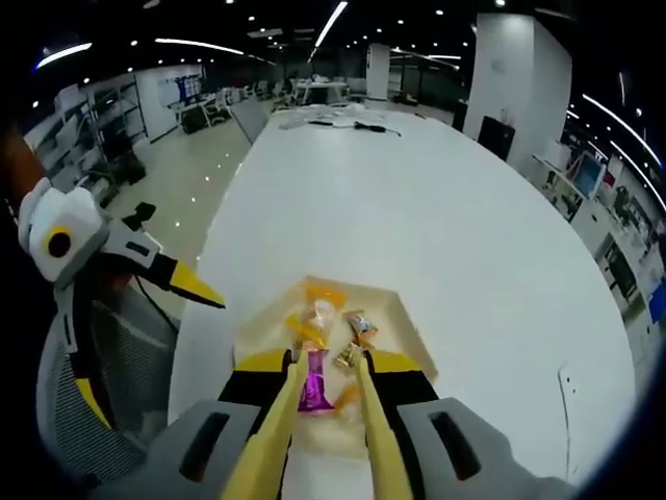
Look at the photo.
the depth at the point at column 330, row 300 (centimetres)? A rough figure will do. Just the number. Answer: 26
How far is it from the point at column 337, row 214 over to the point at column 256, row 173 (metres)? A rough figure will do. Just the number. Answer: 0.28
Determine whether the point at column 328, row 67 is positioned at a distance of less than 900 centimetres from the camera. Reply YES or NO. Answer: YES
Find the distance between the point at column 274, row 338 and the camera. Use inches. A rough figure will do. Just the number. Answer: 10
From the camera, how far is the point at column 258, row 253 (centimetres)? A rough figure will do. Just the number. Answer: 34
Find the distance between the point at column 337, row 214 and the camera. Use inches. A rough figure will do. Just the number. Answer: 16
